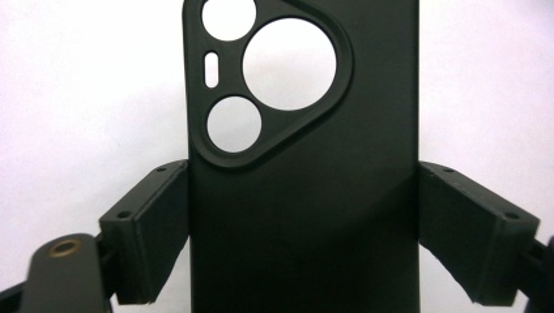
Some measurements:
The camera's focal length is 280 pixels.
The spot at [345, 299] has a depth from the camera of eight centimetres.
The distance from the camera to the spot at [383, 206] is eight centimetres.
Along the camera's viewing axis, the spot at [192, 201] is eight centimetres out.
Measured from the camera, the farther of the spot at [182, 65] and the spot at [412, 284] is the spot at [182, 65].
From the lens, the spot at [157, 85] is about twenty centimetres away.
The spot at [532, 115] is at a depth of twenty centimetres.
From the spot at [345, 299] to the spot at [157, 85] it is eighteen centimetres.
